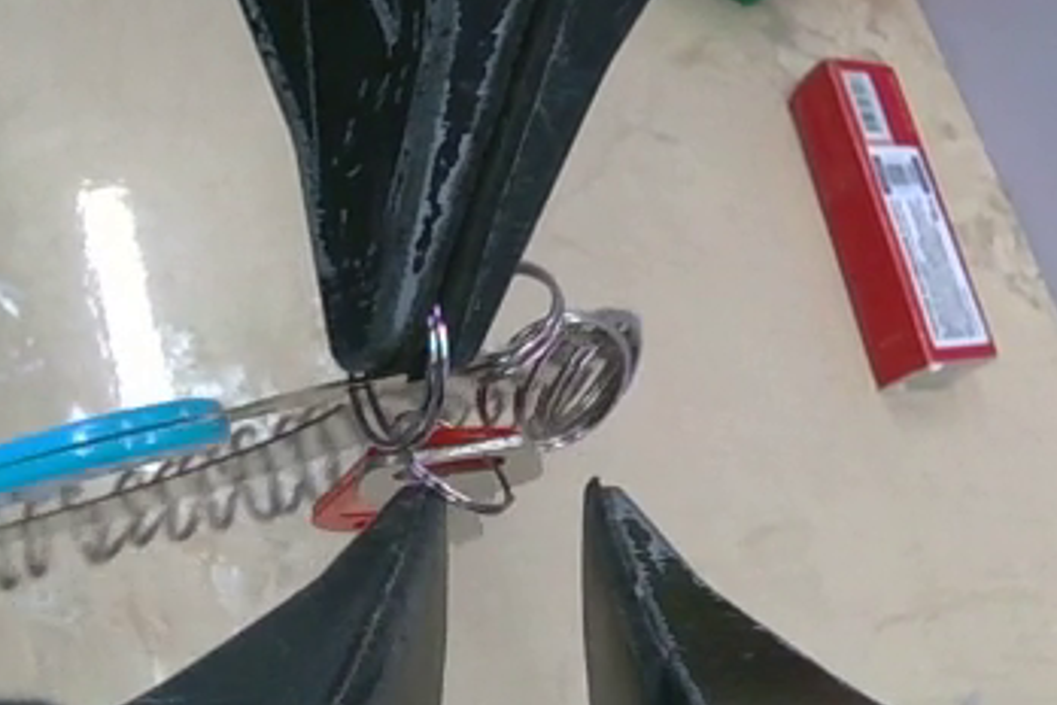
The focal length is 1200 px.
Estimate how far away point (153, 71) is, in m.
0.558
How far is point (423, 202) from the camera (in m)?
0.126
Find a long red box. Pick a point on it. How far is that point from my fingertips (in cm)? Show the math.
Where the fingertips would meet: at (510, 508), depth ≈ 14.9 cm
Long red box: at (891, 220), depth ≈ 64.2 cm
Ahead = object depth - fingertip depth = 64.2 - 14.9 = 49.3 cm
Right of the fingertips ≈ 20.0 cm
Down from the fingertips ≈ -9.5 cm
Total distance = √(ahead² + right² + down²) = √(49.3² + 20.0² + (-9.5)²) = 54.0 cm
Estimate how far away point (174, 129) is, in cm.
55.1
